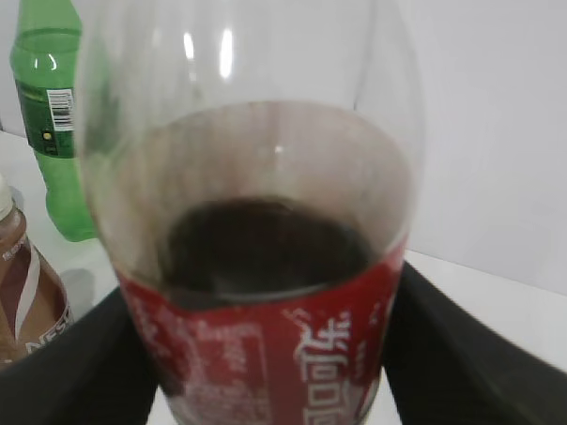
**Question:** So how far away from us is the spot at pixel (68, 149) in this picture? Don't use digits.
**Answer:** Thirteen inches

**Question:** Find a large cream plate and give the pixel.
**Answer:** Large cream plate not visible

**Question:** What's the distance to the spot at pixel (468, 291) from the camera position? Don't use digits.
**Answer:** Sixteen inches

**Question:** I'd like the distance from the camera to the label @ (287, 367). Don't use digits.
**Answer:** Three inches

